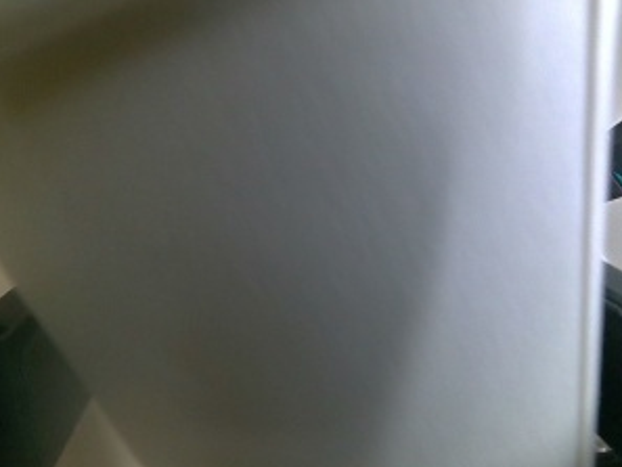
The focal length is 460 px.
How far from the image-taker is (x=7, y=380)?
6.3 centimetres

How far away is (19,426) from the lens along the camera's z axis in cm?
6.5

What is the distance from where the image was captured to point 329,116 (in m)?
0.05

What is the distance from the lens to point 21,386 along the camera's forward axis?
0.06 metres

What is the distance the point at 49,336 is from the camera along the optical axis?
68 millimetres

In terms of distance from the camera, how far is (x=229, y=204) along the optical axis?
53 mm

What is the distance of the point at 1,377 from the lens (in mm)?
63
